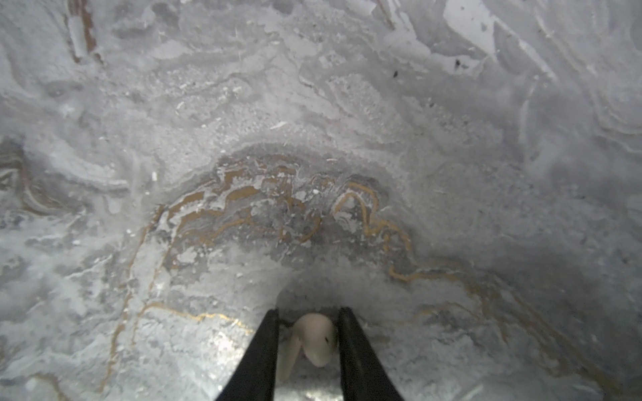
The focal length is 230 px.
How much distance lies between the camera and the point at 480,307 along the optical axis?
0.097m

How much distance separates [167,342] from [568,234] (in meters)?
0.182

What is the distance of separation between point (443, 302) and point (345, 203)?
2.31 inches

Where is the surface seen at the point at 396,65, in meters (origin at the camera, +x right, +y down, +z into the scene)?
(0.040, -0.056, 0.104)

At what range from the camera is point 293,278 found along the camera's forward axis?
9.9 centimetres

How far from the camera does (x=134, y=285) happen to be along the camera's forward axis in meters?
0.100

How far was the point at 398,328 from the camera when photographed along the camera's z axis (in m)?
0.097

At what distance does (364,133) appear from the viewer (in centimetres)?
10.3

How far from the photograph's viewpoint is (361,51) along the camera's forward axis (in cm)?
10.5

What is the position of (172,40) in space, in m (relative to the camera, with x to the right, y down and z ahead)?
(-0.065, -0.069, 0.107)

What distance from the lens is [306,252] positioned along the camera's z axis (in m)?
0.100

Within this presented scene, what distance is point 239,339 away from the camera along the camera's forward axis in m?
0.098

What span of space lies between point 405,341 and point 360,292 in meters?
0.027

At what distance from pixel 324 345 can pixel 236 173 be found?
7.7 centimetres

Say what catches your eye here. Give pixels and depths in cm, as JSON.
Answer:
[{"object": "cream earbud", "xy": [318, 338], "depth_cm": 9.1}]
